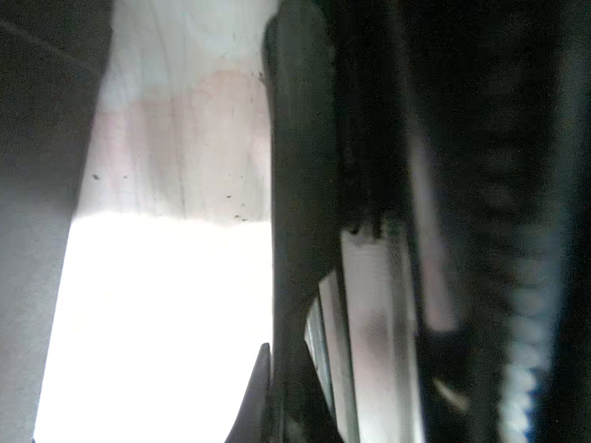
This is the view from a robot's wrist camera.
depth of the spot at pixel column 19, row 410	10.8 cm
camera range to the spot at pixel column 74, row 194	9.7 cm
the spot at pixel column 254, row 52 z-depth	10.4 cm
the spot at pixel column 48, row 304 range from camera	10.1 cm
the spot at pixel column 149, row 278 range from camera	11.5 cm
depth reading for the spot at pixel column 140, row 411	13.3 cm
